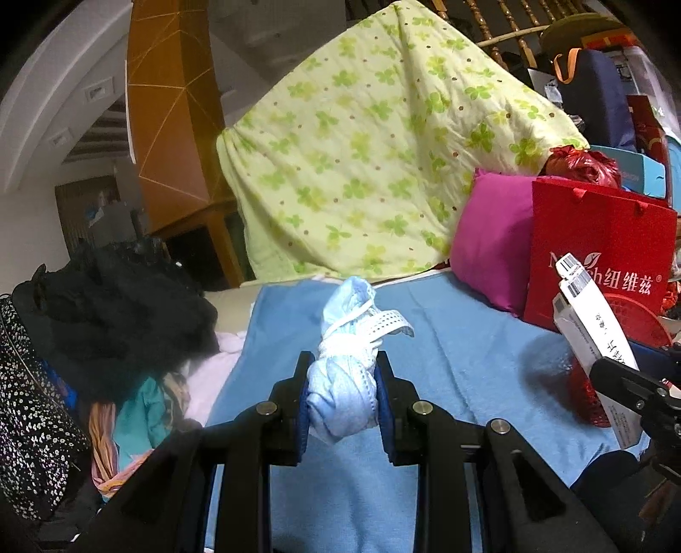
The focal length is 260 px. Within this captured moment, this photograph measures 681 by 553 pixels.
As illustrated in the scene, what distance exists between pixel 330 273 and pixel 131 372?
74.4cm

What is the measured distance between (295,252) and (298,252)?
2.9 centimetres

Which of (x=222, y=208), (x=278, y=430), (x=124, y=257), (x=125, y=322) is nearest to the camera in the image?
(x=278, y=430)

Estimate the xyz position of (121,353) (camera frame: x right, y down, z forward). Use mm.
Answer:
(-566, 160, 487)

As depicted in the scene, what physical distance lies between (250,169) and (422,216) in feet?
2.565

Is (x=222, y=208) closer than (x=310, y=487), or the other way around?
(x=310, y=487)

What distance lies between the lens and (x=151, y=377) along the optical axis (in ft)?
1.691

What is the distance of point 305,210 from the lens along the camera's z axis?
106.3cm

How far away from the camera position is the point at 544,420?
0.285 metres

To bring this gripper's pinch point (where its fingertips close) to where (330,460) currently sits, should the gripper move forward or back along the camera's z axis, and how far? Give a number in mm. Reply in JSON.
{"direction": "forward", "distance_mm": 225}

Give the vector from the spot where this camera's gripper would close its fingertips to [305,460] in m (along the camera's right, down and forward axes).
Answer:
(-0.056, 0.243, 0.234)

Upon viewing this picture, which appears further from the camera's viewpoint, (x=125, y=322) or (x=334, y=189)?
(x=334, y=189)

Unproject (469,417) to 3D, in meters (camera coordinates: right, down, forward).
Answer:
(0.210, 0.205, 0.353)

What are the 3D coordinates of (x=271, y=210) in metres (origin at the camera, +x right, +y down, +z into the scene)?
(-0.287, -0.339, 1.034)

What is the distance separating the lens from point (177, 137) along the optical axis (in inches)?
32.32

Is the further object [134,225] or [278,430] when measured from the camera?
[134,225]

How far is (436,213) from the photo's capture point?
1014 mm

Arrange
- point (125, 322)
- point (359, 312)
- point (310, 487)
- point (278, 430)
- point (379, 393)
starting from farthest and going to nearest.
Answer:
1. point (125, 322)
2. point (310, 487)
3. point (359, 312)
4. point (379, 393)
5. point (278, 430)

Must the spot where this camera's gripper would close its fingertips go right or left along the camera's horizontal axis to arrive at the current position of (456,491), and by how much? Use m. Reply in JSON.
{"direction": "right", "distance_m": 0.028}

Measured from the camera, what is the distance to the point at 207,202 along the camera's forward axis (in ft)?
3.107

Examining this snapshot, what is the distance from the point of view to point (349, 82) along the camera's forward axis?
899mm

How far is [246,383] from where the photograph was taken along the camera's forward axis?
1.900 feet

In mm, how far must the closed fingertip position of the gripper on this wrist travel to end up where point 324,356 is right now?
29

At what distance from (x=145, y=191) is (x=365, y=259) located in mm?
1078

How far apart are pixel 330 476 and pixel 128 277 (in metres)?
0.684

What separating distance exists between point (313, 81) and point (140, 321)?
1.187m

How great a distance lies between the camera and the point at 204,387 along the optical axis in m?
0.602
